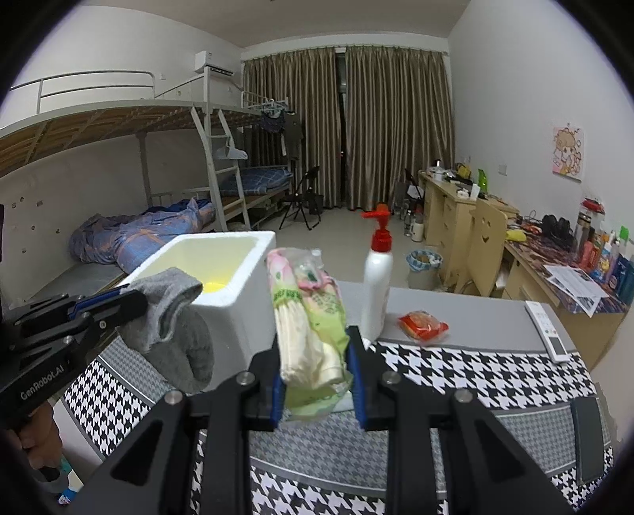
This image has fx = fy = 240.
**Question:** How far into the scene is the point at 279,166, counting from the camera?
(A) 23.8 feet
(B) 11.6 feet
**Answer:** (B)

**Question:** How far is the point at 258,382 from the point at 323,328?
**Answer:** 0.1 feet

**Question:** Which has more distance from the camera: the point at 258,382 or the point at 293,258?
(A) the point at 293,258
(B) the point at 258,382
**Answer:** (A)

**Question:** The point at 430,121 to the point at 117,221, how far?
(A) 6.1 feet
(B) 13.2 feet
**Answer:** (B)

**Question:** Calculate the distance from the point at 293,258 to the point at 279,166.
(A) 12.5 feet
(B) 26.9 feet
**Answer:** (A)

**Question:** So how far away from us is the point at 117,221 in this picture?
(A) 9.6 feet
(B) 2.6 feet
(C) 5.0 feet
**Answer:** (C)

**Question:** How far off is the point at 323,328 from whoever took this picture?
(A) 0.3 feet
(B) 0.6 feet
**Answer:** (A)

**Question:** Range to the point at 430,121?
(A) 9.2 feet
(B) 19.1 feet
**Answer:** (A)

